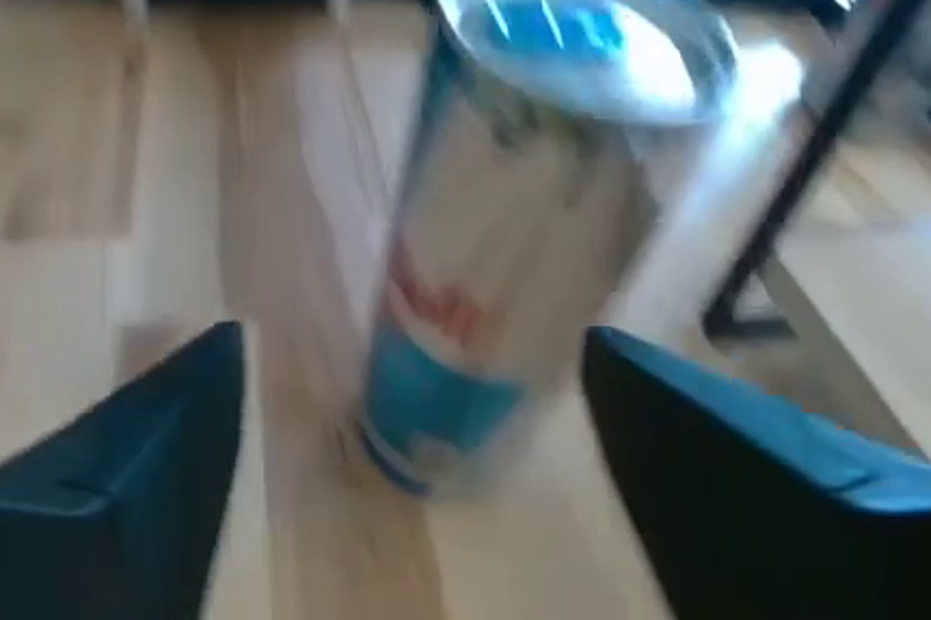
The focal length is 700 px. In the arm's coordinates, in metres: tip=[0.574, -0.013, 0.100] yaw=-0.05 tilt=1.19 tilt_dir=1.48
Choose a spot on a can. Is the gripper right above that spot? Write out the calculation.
Can: at (579, 57)
Going straight down, the gripper lands at: (365, 600)
Gap right in the picture ≈ 0.020 m
Gap up in the picture ≈ 0.036 m
Picture right, in the arm's axes = (cos(yaw), sin(yaw)) = (cos(-0.05), sin(-0.05)) = (0.999, -0.050)
Picture up, in the arm's axes = (-sin(yaw), cos(yaw)) = (0.050, 0.999)
Move = gap right · picture right + gap up · picture up = 0.020 · (0.999, -0.050) + 0.036 · (0.050, 0.999) = (0.022, 0.035) m
Goal = tip + move = (0.574, -0.013) + (0.022, 0.035) = (0.596, 0.022) m
Length of the move = √(0.022² + 0.035²) = 0.041 m
Lined up (within 0.02 m)? 0.041 ≥ 0.02, so no
